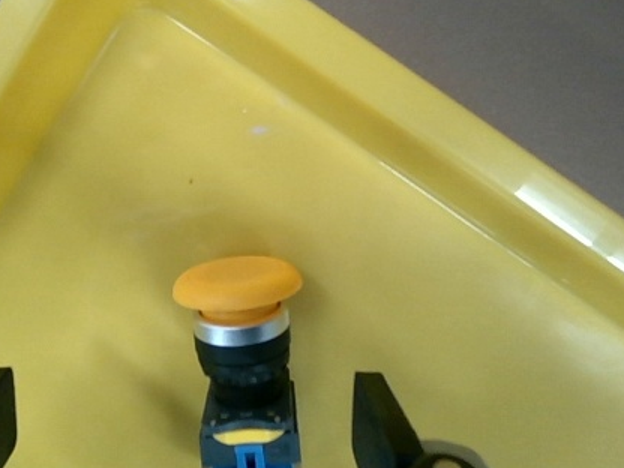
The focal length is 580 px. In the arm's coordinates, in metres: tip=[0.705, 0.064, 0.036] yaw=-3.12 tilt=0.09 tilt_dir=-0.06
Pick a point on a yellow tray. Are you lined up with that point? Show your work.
Yellow tray: pixel (152, 114)
Spot straight below the gripper: (194, 367)
Offset right in the picture ≈ -0.016 m
Offset up in the picture ≈ 0.076 m
Picture right, in the arm's axes = (cos(yaw), sin(yaw)) = (cos(-3.12), sin(-3.12)) = (-1.000, -0.022)
Picture up, in the arm's axes = (-sin(yaw), cos(yaw)) = (0.022, -1.000)
Move = offset right × picture right + offset up × picture up = -0.016 × (-1.000, -0.022) + 0.076 × (0.022, -1.000) = (0.018, -0.076) m
New position = tip + move = (0.705, 0.064) + (0.018, -0.076) = (0.723, -0.012) m
Length of the move = √(0.018² + (-0.076)²) = 0.078 m
Lined up (within 0.02 m)? 0.078 ≥ 0.02, so no
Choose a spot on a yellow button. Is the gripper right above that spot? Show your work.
Yellow button: pixel (234, 290)
Spot straight below the gripper: (194, 367)
Offset right in the picture ≈ 0.013 m
Offset up in the picture ≈ 0.026 m
Picture right, in the arm's axes = (cos(yaw), sin(yaw)) = (cos(-3.12), sin(-3.12)) = (-1.000, -0.022)
Picture up, in the arm's axes = (-sin(yaw), cos(yaw)) = (0.022, -1.000)
Move = offset right × picture right + offset up × picture up = 0.013 × (-1.000, -0.022) + 0.026 × (0.022, -1.000) = (-0.012, -0.026) m
New position = tip + move = (0.705, 0.064) + (-0.012, -0.026) = (0.693, 0.038) m
Length of the move = √((-0.012)² + (-0.026)²) = 0.029 m
Lined up (within 0.02 m)? 0.029 ≥ 0.02, so no
